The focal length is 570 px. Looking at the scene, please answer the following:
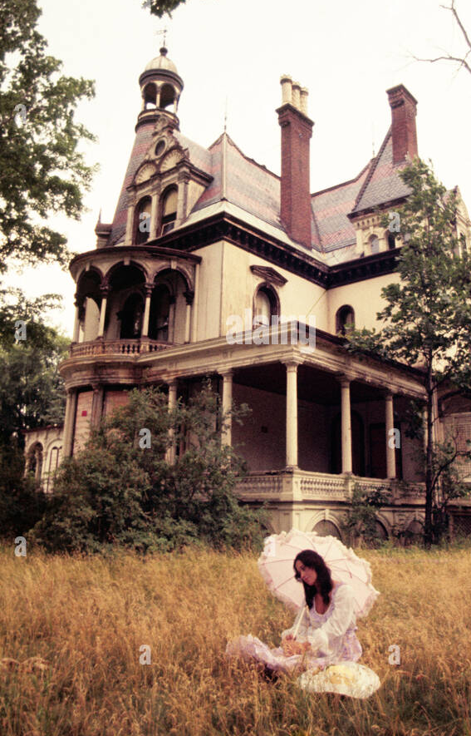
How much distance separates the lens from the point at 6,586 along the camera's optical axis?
24.8ft

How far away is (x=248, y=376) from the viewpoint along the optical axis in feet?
62.7

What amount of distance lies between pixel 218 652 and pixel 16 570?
17.0ft

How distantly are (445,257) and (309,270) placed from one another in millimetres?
7761

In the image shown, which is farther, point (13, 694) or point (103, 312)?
point (103, 312)

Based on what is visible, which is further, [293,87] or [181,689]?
[293,87]

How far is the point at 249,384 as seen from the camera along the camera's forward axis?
66.9 ft

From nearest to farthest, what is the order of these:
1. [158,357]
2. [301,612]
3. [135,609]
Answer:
[301,612] < [135,609] < [158,357]

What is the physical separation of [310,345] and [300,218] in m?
10.6

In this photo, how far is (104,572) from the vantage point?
880 cm

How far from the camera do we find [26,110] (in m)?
15.4

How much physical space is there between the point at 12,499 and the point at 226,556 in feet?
20.4

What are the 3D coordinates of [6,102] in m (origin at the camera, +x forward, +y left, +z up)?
(14.76, 5.72, 6.65)

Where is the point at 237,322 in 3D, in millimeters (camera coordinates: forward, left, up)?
(20117, -85, 1608)

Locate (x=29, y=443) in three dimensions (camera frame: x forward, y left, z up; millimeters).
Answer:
(34169, 11941, -4397)

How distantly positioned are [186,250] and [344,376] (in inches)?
323

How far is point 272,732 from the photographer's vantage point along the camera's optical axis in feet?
11.1

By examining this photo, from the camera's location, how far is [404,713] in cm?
377

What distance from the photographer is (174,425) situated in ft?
45.4

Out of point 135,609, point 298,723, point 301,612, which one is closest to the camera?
point 298,723

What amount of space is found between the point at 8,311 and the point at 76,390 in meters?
4.97

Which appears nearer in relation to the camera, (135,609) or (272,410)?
(135,609)

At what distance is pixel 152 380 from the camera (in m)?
19.5
